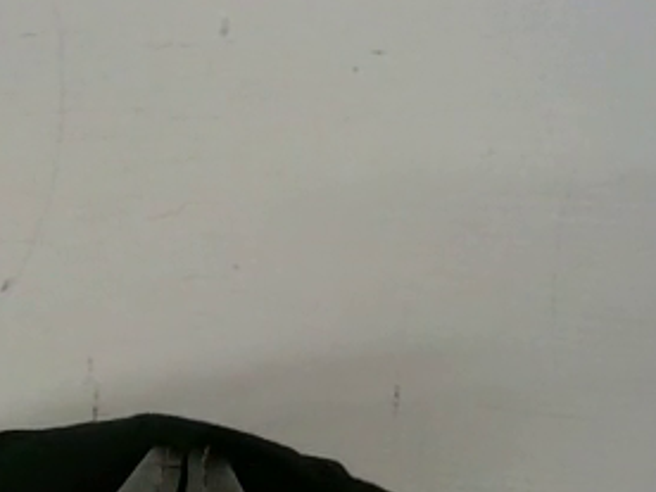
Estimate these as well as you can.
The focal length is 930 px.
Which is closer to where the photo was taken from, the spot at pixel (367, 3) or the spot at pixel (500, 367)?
spot at pixel (500, 367)
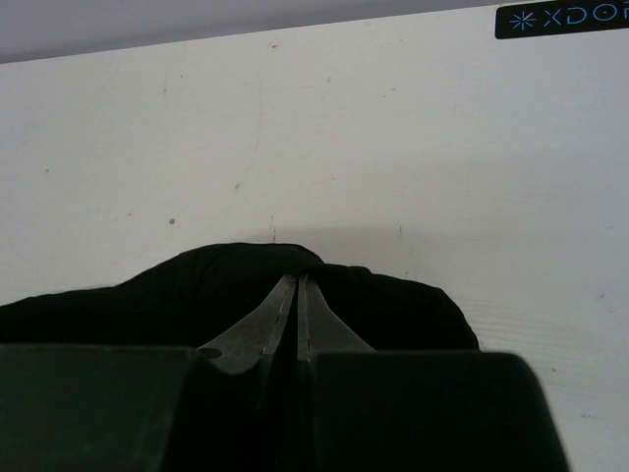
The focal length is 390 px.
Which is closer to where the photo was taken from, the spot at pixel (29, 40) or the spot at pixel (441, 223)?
spot at pixel (441, 223)
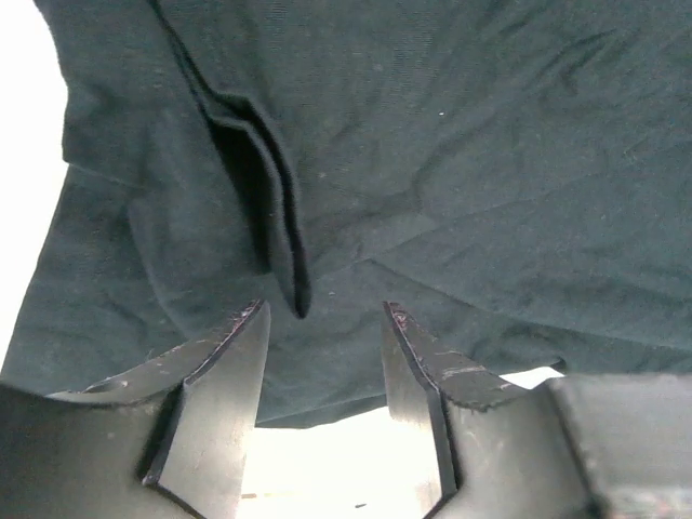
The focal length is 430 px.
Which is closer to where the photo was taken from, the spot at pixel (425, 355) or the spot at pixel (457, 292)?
spot at pixel (425, 355)
